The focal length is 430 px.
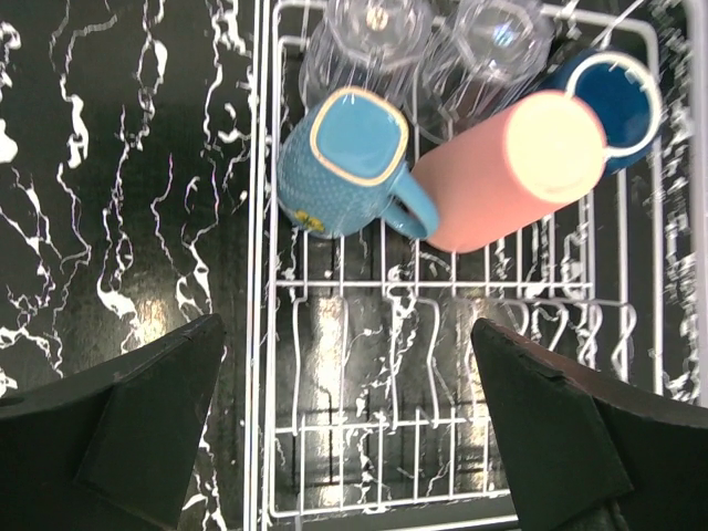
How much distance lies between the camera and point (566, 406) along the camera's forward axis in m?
0.086

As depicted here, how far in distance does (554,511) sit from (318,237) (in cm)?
27.8

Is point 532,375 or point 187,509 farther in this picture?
point 187,509

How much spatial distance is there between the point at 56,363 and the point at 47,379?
0.043 ft

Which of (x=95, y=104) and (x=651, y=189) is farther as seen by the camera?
(x=651, y=189)

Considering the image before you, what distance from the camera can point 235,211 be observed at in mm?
335

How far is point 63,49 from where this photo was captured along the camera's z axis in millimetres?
312

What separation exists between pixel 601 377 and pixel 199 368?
4.07 inches

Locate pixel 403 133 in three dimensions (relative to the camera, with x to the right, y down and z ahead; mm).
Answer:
(26, -74, 234)

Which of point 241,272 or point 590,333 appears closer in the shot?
point 241,272

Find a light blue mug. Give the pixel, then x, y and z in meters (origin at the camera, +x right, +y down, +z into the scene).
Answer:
(344, 155), at (-0.006, -0.060, 0.227)

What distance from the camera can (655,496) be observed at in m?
0.063

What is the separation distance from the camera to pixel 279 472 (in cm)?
33.3

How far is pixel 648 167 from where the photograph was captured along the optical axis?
0.423m

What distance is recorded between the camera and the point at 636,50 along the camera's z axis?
42.6 cm

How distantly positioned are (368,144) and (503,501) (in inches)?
12.86

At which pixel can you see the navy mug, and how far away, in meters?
(614,93), 0.287 meters

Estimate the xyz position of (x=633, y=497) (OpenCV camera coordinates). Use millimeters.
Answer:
(44, 36, 67)

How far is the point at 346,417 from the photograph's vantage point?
1.140 ft

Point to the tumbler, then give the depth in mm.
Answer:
(520, 166), 219 mm
